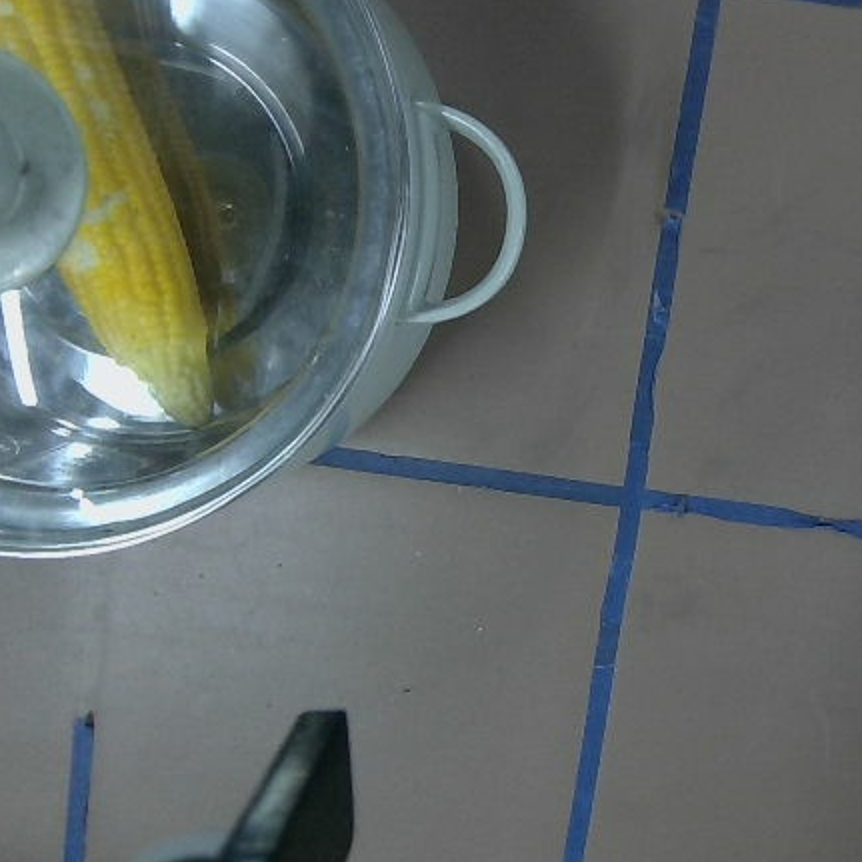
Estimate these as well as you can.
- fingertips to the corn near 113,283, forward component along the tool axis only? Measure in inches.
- 7.1 inches.
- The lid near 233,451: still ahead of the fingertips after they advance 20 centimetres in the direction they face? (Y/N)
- N.
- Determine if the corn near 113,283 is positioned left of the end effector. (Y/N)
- Y.
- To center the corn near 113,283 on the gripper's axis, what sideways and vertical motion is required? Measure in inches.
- 6.8 inches to the left, then 3.2 inches up.
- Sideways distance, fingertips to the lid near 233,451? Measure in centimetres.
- 11.9 centimetres to the left.
